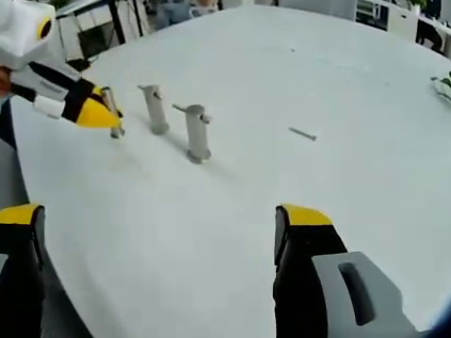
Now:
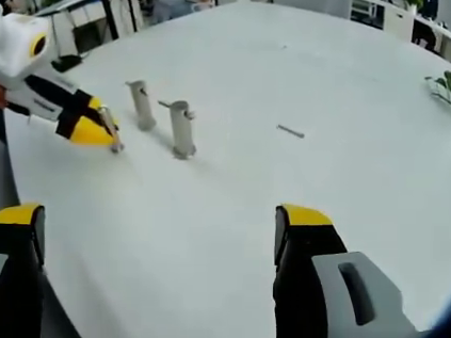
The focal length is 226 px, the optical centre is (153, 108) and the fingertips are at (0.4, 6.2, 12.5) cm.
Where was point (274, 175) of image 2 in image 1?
[284, 177]
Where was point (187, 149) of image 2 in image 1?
[201, 153]
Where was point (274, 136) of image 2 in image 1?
[285, 139]
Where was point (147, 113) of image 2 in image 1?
[160, 117]
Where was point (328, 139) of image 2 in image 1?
[337, 140]
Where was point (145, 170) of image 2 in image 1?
[158, 173]
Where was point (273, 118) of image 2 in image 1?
[282, 121]
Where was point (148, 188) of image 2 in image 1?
[162, 191]
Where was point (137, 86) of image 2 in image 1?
[150, 90]
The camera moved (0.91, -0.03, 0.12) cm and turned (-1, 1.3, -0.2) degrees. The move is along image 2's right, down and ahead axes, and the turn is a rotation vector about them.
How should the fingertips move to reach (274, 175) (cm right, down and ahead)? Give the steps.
Same point in image 1: (284, 177)
Lens distortion: too large to triangulate
Depth ~ 20.1 cm
Right of the camera ~ 12.4 cm
Down from the camera ~ 6.9 cm
Offset = (right, down, depth) - fingertips = (12.4, 6.9, 20.1) - (0.4, 6.2, 12.5) = (12.0, 0.7, 7.6) cm
Between the fingers? no
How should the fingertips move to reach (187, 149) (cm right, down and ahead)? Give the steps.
Same point in image 1: (201, 153)
Lens distortion: small
Without the rotation = (201, 153) rotated by (1, -1.3, 0.2) degrees = (195, 149)
Disparity in x = 195 - 187 = 8 px, too small to triangulate
Depth ~ 24.2 cm
Right of the camera = (x - centre x) * depth / focal length = (187 - 153) * 24.2 / 226 = 3.6 cm
Down from the camera = (y - centre y) * depth / focal length = (149 - 108) * 24.2 / 226 = 4.4 cm
Offset = (right, down, depth) - fingertips = (3.6, 4.4, 24.2) - (0.4, 6.2, 12.5) = (3.2, -1.8, 11.7) cm
Between the fingers? no
